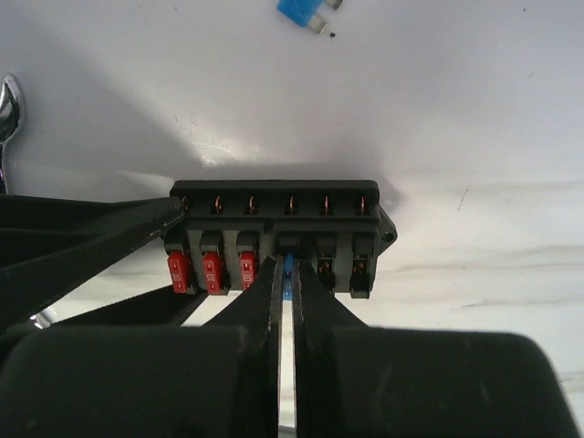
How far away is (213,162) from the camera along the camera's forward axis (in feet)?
0.54

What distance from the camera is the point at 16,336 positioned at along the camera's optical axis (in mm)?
99

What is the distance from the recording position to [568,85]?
14.9cm

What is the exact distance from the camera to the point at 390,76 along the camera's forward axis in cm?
14.4

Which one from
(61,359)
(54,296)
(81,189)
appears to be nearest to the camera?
(61,359)

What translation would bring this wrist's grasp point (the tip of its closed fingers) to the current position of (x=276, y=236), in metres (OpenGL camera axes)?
(-0.002, 0.012, -0.001)

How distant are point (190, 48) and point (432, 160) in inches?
4.53

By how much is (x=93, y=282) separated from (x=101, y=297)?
0.039ft

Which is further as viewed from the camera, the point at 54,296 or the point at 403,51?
the point at 403,51

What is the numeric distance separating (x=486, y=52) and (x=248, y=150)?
105 millimetres

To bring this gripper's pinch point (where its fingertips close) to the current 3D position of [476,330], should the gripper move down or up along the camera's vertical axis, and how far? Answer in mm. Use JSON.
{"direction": "down", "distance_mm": 55}

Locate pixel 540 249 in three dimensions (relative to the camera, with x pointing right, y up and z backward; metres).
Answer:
(0.139, -0.016, -0.200)

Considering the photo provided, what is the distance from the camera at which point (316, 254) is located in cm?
15.2

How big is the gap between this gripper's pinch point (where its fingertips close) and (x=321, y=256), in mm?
17

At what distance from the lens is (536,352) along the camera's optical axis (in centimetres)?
3.3

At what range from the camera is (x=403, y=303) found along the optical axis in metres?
0.22

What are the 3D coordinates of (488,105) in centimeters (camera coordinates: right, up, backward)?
(8.3, 5.0, -15.2)

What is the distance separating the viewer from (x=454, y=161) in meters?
0.17

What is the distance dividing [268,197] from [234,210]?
0.02m

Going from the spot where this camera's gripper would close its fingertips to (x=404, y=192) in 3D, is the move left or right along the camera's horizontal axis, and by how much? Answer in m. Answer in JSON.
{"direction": "right", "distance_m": 0.060}

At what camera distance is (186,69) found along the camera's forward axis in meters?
0.14

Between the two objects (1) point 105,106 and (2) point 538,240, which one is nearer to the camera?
(1) point 105,106

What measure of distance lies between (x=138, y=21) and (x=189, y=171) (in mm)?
62

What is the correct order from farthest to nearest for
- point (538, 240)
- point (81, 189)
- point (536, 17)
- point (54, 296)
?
point (538, 240) → point (81, 189) → point (536, 17) → point (54, 296)

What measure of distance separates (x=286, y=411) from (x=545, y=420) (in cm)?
29.5

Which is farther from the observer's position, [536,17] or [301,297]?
[536,17]

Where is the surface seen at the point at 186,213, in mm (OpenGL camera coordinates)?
(-47, 4, -157)
